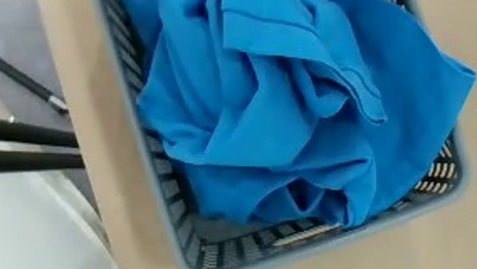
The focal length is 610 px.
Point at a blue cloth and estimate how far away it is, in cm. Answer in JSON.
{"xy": [299, 94], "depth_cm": 38.0}
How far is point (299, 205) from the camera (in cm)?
44.9
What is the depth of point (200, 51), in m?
0.38
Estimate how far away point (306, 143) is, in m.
0.40
